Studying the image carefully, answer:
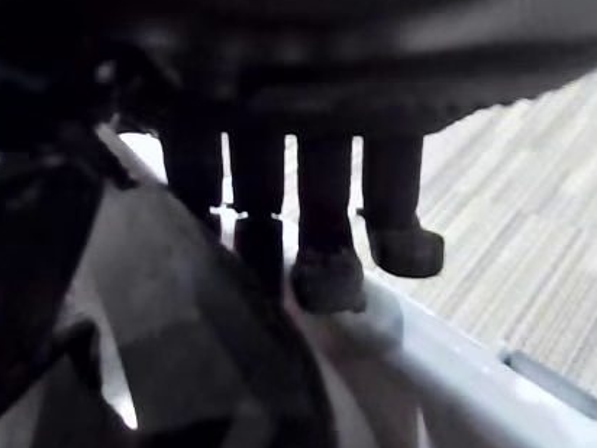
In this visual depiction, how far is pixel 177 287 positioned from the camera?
0.101m

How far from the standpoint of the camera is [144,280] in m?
0.106

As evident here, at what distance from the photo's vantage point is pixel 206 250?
0.331ft

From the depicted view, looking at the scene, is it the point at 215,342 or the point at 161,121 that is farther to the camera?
the point at 215,342

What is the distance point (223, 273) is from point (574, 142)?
1.026 metres

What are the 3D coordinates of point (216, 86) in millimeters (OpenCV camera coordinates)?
(-11, -19, 61)

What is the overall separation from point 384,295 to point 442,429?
0.097 ft

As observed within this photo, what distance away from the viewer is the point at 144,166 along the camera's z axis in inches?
4.83

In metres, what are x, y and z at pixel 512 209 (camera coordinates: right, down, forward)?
(0.401, -0.024, 0.852)

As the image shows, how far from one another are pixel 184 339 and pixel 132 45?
0.215 ft

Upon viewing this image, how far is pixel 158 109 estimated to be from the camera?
65 millimetres

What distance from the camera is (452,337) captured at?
3.67 inches

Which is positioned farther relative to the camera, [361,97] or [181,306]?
[181,306]

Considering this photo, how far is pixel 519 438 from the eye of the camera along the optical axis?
0.083m

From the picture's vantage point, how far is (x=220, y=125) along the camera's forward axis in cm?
6.9

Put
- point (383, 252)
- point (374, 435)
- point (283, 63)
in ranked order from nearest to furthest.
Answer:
point (283, 63) < point (374, 435) < point (383, 252)

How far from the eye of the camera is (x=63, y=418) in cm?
10.1

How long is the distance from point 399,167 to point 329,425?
0.189ft

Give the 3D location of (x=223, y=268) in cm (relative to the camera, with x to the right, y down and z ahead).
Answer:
(-1.7, 1.1, 9.9)

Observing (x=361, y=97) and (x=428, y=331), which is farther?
(x=428, y=331)

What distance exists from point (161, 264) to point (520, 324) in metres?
0.714

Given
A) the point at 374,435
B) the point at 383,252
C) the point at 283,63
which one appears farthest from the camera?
the point at 383,252

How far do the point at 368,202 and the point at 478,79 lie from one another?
50 mm
